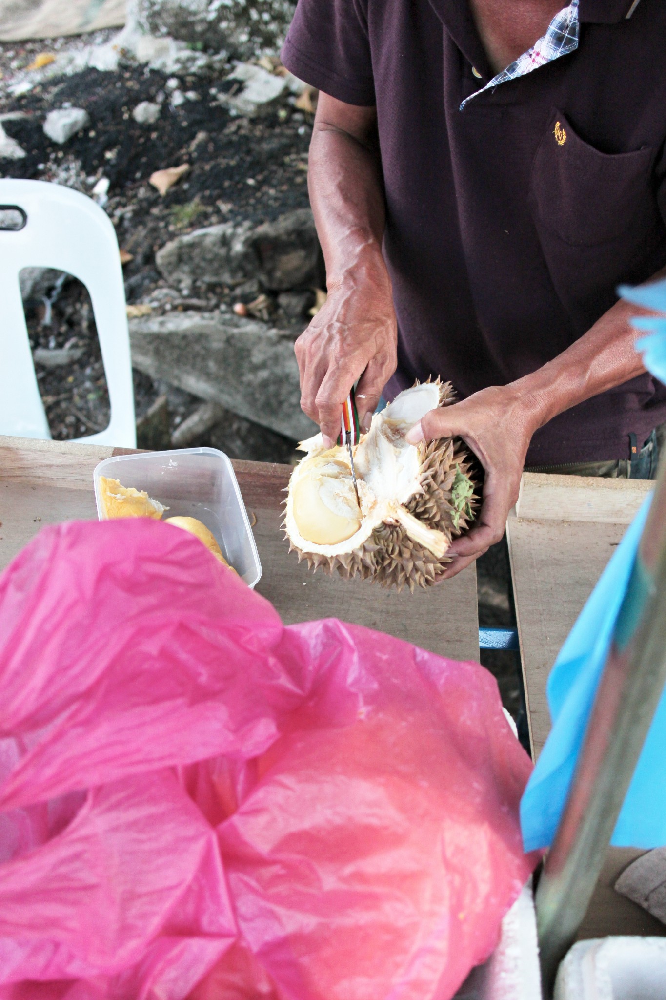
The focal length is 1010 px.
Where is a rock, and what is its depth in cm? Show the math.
Location: (226, 364)
Edge pixels: (130, 322), (315, 428)
Apparent span = √((315 − 130)² + (428 − 322)²) = 213 px
True span ≈ 38.3 cm
Depth = focal length × true span / apparent span = 1010 × 38.3 / 213 = 181.6 cm
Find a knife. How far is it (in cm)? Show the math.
Location: (351, 432)
Edge pixels: (352, 387), (358, 505)
Apparent span = √((358 − 352)² + (505 − 387)²) = 118 px
True span ≈ 10.7 cm
Depth = focal length × true span / apparent span = 1010 × 10.7 / 118 = 91.6 cm
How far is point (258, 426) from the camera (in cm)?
185.4
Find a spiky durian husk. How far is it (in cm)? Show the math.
Location: (427, 507)
Edge pixels: (368, 579), (467, 451)
Apparent span = √((467 − 368)² + (579 − 451)²) = 162 px
True span ≈ 14.3 cm
Depth = focal length × true span / apparent span = 1010 × 14.3 / 162 = 89.2 cm
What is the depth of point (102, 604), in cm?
58.3
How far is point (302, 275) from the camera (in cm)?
191.9
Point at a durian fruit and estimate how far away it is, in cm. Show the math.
Location: (384, 498)
Edge pixels: (309, 564), (458, 440)
Apparent span = √((458 − 309)² + (564 − 440)²) = 194 px
True span ≈ 17.4 cm
Depth = focal length × true span / apparent span = 1010 × 17.4 / 194 = 90.6 cm
